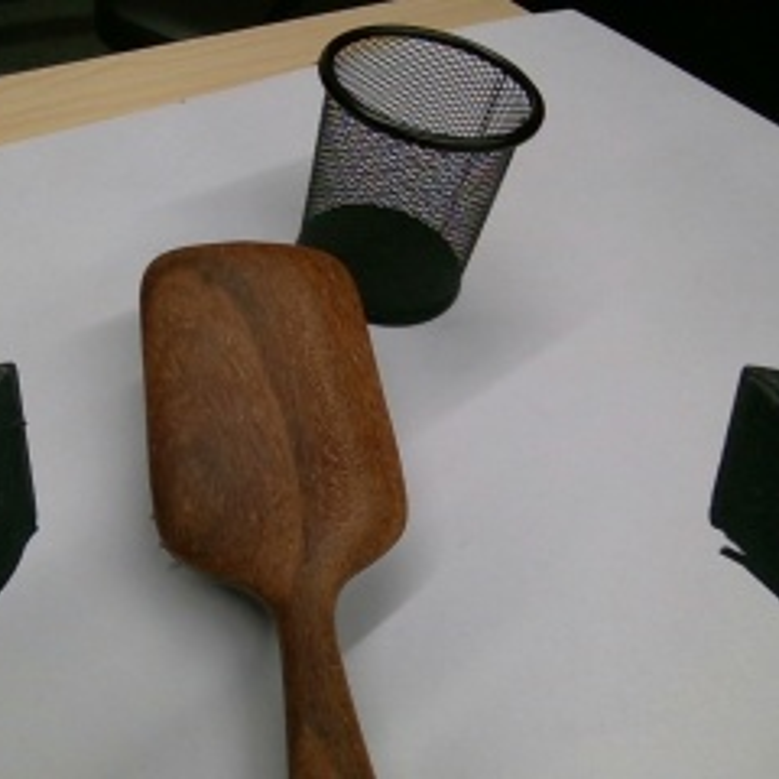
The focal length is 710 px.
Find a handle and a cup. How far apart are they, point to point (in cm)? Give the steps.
Handle: at (326, 738), depth ≈ 18.6 cm
Cup: at (430, 105), depth ≈ 31.8 cm
Difference across the image ≈ 22.6 cm
Depth difference = 31.8 - 18.6 = 13.2 cm
Total distance = sqrt(difference across the image^2 + depth difference^2) = sqrt(22.6^2 + 13.2^2) = 26.2 cm
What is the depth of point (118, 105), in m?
0.436
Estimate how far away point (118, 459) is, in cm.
25.8
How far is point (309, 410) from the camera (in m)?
0.232
